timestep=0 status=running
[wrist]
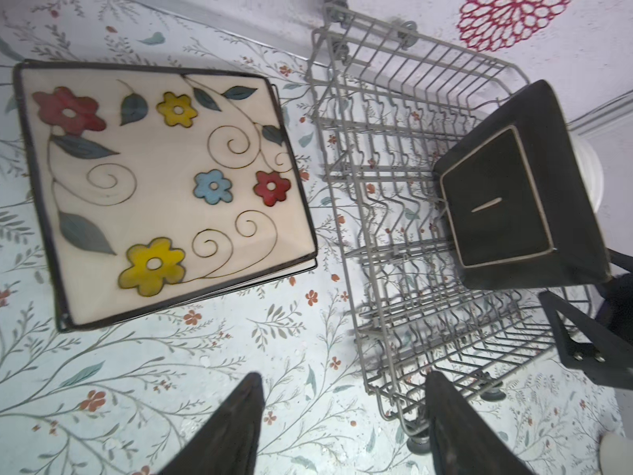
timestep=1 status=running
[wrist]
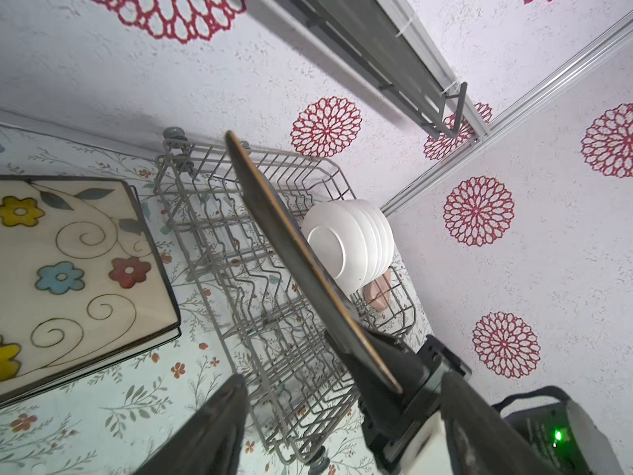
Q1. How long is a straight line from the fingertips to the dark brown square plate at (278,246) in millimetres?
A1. It measures 101 mm.

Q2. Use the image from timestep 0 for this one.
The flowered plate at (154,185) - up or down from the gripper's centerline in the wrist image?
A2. It's up.

